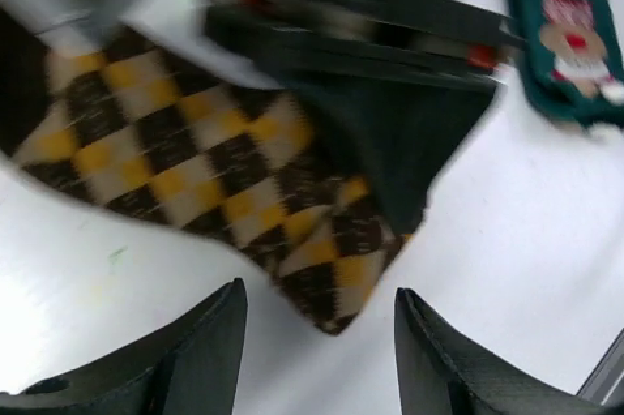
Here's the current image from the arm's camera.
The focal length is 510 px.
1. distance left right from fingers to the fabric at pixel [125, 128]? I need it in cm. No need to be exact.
left 8
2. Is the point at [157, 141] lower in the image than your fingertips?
no
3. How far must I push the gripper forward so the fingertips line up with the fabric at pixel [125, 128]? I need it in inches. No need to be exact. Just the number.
3
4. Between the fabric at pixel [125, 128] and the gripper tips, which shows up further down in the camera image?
the gripper tips
